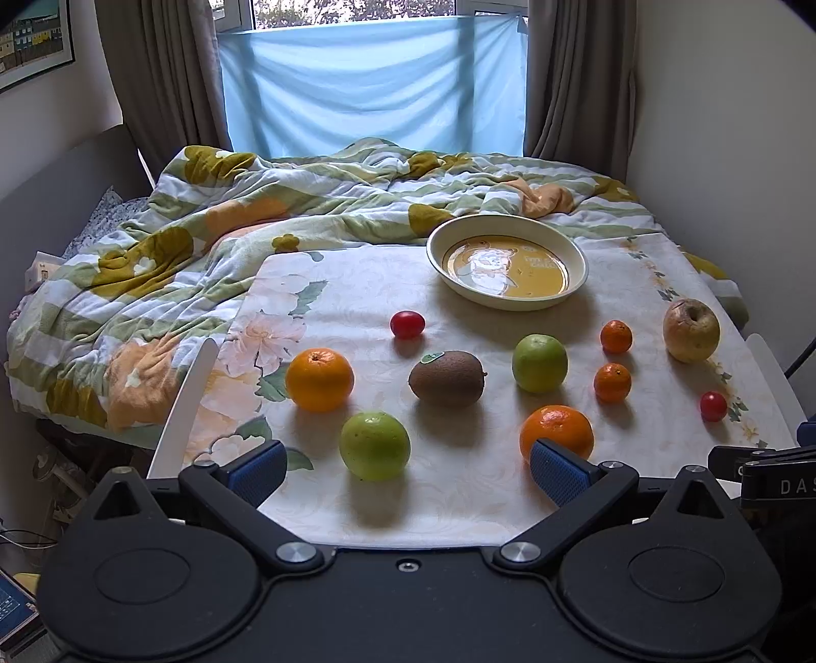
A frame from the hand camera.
Input: I'm about to grab the green apple at (375, 445). How wide is it, in m? Digits only.
Output: 0.050
Input: Let's figure out how wide the kiwi is. Report lengths in m. Digits only.
Output: 0.061
Input: Measure the cream bowl at (460, 229) to the kiwi at (449, 378), straight line. Report lengths in m. Digits only.
Output: 0.268
Input: Tell me the distance from the camera to the green apple at (375, 445). Report lengths in m. Digits only.
Output: 0.254
